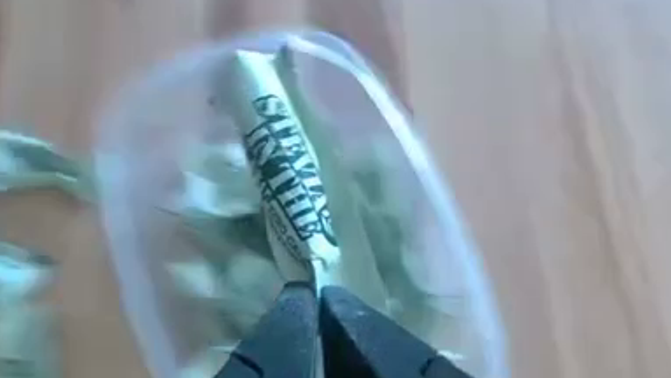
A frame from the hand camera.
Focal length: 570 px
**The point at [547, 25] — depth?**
10 in.

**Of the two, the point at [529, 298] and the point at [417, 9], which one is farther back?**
The point at [417, 9].

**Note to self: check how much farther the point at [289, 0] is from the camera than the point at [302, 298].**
6 in.

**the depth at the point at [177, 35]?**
9 in.

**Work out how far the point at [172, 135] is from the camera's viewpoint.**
9 in.

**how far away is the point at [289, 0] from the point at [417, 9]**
2 in.

